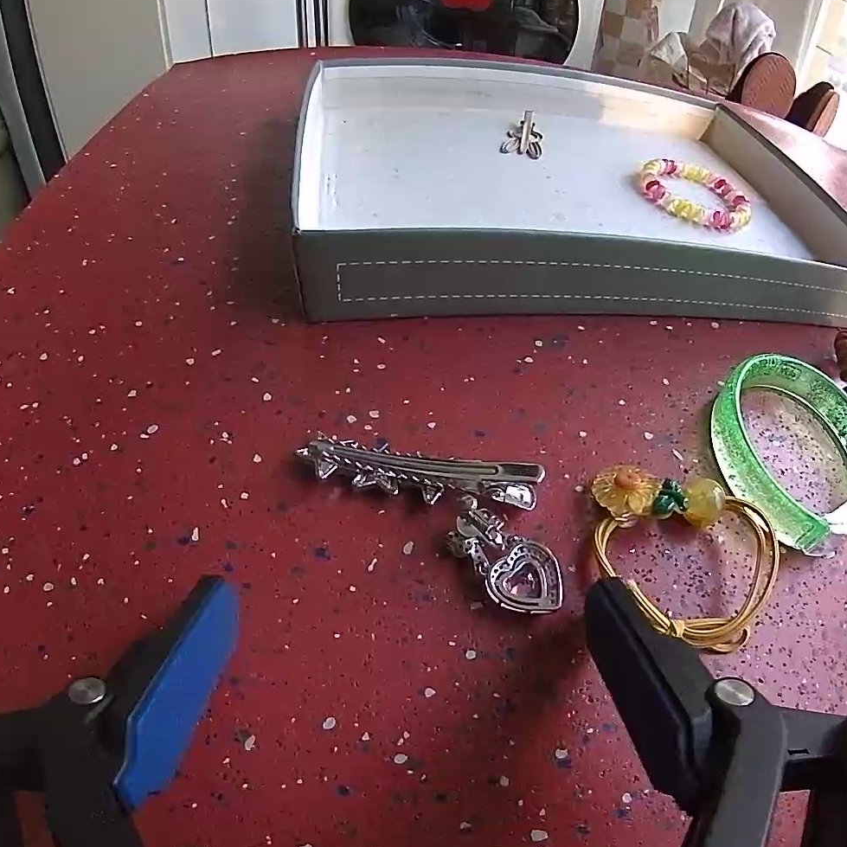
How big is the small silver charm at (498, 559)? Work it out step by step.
Actual span ≈ 3.2 cm
Endpoints: (454, 529), (562, 602)
Span in the image = √((562 - 454)² + (602 - 529)²) = 130 px
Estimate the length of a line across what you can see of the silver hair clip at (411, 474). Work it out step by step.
Actual span ≈ 6.3 cm
Endpoints: (300, 459), (535, 491)
Span in the image = √((535 - 300)² + (491 - 459)²) = 237 px
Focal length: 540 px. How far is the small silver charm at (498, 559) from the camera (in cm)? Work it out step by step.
Depth = focal length · actual span / span in the image = 540 · 3.2 / 130 = 13.3 cm
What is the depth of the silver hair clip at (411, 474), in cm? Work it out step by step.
Depth = focal length · actual span / span in the image = 540 · 6.3 / 237 = 14.4 cm
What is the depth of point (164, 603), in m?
0.122
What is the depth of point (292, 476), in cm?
14.4
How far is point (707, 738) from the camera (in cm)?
6.4
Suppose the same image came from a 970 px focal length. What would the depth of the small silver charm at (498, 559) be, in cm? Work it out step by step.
Depth = focal length · actual span / span in the image = 970 · 3.2 / 130 = 23.9 cm
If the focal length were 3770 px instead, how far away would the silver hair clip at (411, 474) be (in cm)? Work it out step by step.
Depth = focal length · actual span / span in the image = 3770 · 6.3 / 237 = 100.2 cm
